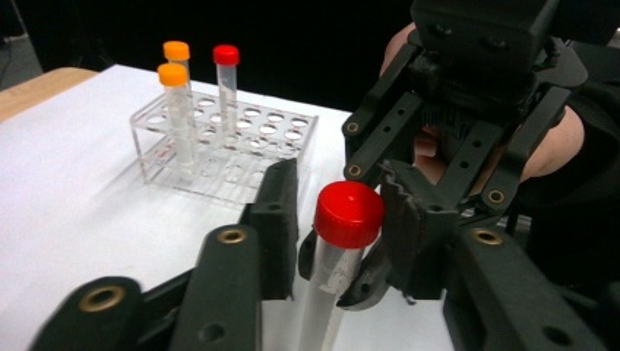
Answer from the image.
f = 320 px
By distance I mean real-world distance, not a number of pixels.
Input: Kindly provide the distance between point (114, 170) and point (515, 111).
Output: Approx. 34.5 cm
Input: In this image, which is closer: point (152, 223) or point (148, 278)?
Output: Point (148, 278)
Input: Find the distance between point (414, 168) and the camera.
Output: Approx. 9.2 cm
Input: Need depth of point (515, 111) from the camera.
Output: Approx. 12.5 cm
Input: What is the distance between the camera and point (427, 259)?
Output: Approx. 7.1 cm
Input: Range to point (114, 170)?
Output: Approx. 32.3 cm
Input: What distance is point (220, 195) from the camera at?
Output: Approx. 30.9 cm
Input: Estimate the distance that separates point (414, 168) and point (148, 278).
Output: Approx. 22.5 cm
